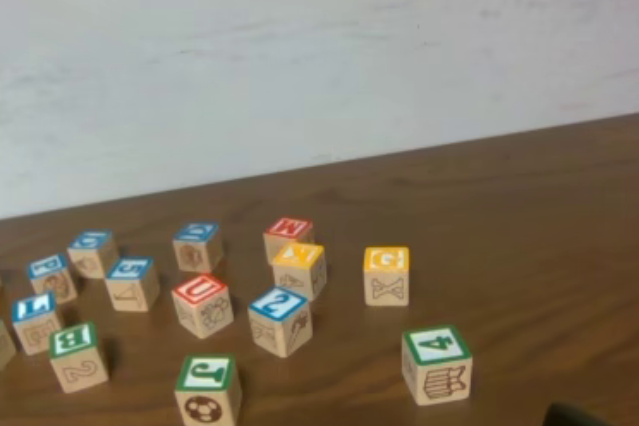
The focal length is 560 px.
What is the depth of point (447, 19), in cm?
54.9
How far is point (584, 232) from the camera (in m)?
0.43
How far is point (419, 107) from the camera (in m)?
0.59
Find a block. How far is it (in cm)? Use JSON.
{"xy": [438, 363], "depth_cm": 29.8}
